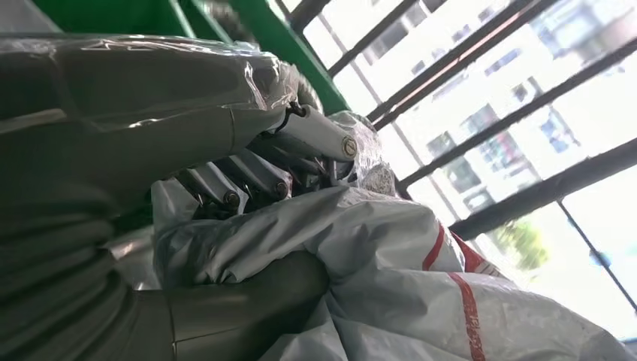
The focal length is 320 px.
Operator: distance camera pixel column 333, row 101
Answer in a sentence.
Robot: Pixel column 333, row 101 is at a depth of 73.4 cm.
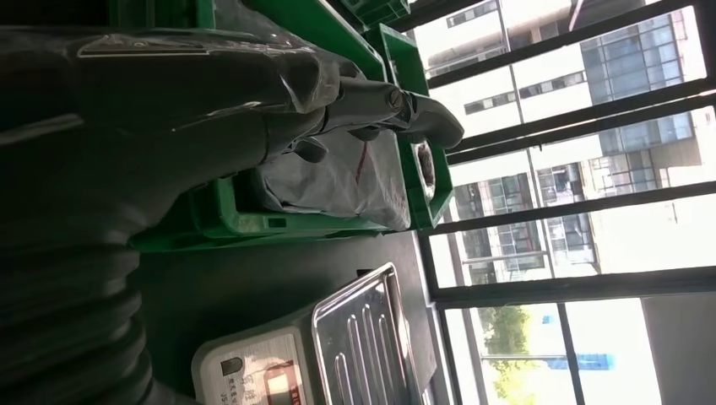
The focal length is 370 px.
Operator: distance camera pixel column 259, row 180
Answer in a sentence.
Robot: Pixel column 259, row 180 is at a depth of 28.5 cm.
